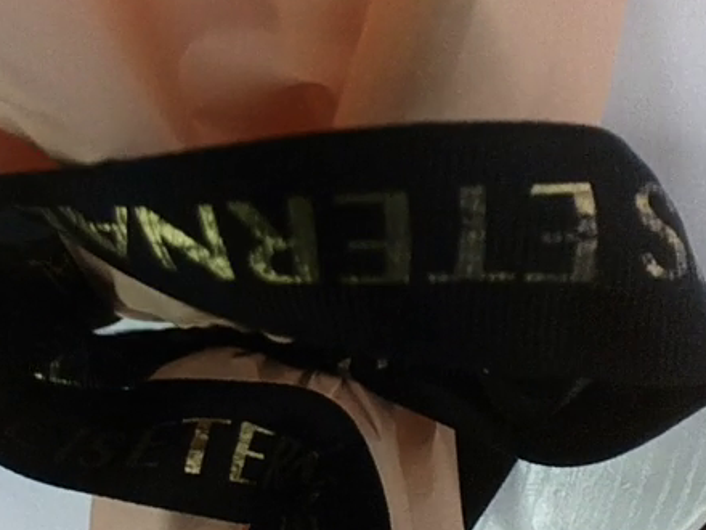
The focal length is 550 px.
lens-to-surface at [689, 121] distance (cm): 10
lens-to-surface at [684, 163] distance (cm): 10
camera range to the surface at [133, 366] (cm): 8
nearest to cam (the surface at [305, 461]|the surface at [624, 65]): surface at [305, 461]
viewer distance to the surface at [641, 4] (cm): 10
